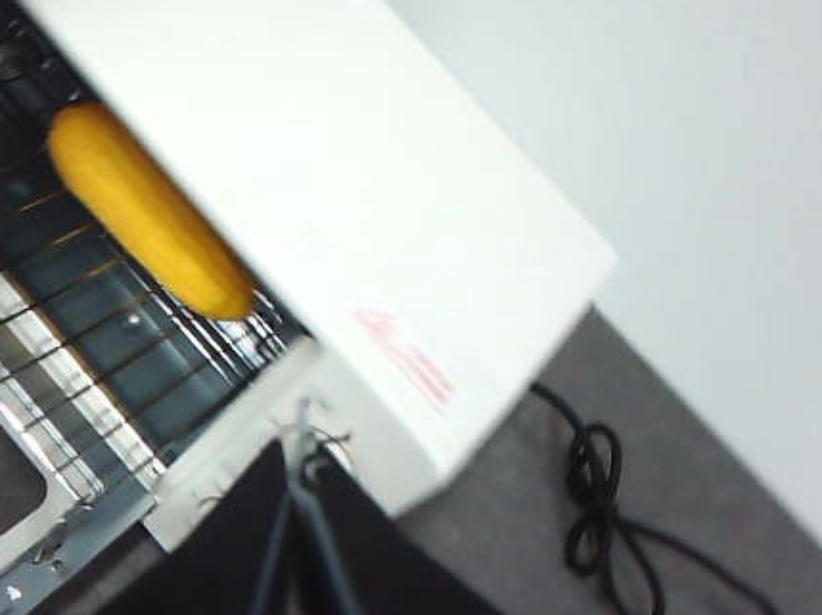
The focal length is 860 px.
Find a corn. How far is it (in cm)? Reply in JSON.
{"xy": [148, 209], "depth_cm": 40.8}
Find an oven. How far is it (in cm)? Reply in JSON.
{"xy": [301, 87], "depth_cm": 37.3}
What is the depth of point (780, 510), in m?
0.767
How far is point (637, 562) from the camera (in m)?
0.631
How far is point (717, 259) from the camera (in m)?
0.713
